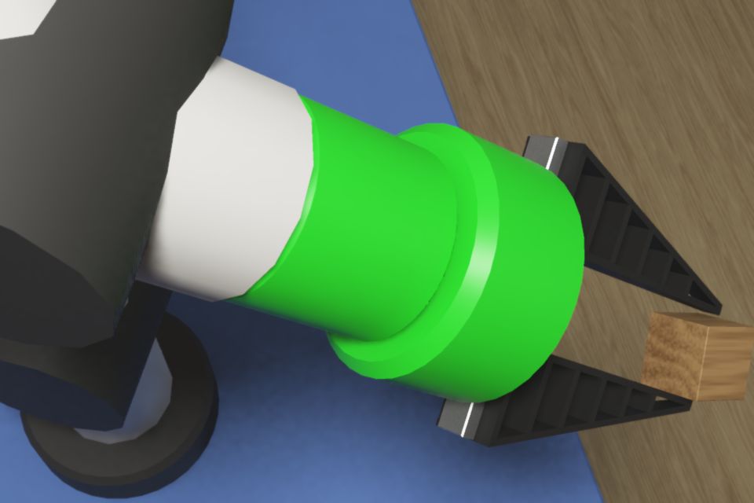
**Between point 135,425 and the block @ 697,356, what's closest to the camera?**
The nearer one is the block @ 697,356.

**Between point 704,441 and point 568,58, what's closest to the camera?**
The nearer one is point 704,441.

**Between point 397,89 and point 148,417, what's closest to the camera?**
The nearer one is point 148,417.

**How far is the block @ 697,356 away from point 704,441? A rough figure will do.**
Somewhere around 108 cm.

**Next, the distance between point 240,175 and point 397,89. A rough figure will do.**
approx 56 cm

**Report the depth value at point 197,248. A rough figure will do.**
About 34 cm from the camera.

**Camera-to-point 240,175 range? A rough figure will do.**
Looks like 34 cm.

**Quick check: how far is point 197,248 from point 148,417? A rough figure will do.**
roughly 41 cm

